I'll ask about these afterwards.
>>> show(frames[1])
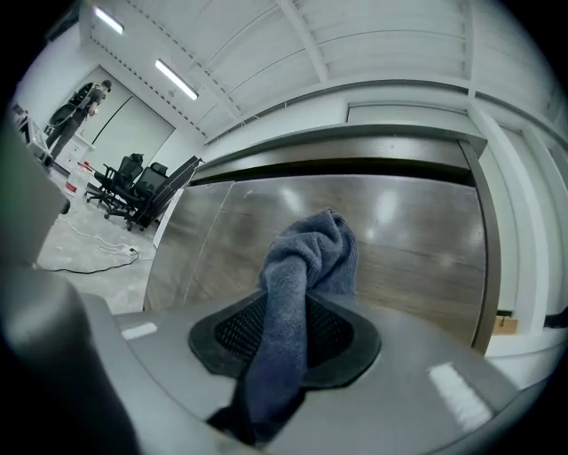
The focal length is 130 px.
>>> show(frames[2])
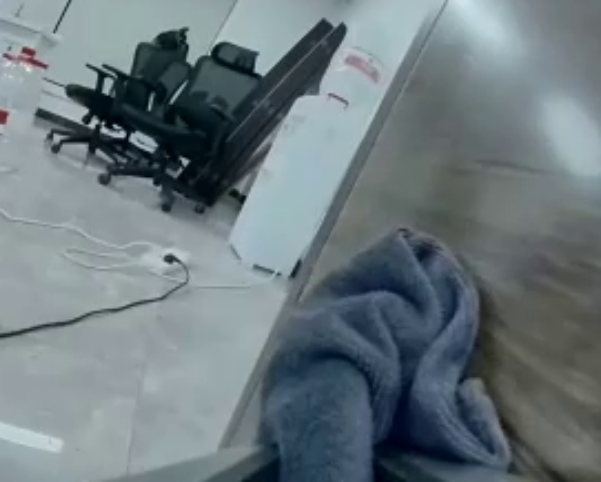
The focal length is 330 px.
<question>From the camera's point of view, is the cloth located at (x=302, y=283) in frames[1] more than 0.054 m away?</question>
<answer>yep</answer>
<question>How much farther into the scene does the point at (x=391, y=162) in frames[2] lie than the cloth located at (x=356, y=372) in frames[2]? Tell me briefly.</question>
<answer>0.070 m, approximately.</answer>
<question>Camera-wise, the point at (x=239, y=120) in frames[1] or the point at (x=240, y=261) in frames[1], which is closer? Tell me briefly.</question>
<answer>It looks like the point at (x=240, y=261) in frames[1] is nearer.</answer>
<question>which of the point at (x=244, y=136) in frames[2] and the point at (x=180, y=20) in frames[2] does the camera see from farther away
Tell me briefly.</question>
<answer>The point at (x=180, y=20) in frames[2] is deeper.</answer>
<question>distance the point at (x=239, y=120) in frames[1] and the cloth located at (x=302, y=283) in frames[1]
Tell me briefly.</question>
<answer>3.133 m</answer>
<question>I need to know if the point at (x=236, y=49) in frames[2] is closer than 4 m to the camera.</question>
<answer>yep</answer>
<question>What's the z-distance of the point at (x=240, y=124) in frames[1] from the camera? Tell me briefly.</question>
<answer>Somewhere near 2.294 m.</answer>
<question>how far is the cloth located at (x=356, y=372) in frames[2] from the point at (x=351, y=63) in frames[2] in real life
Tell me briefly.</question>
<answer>Roughly 1.578 m in a straight line.</answer>
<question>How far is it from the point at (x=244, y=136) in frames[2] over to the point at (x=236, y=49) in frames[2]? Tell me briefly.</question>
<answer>About 0.586 m, straight-line.</answer>
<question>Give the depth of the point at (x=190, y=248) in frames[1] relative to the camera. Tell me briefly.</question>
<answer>Estimated at 0.243 m.</answer>
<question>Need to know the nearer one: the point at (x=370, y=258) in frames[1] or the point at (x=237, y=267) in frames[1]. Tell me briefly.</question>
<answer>The point at (x=370, y=258) in frames[1] is closer.</answer>
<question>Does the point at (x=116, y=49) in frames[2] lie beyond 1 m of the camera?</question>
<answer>yep</answer>
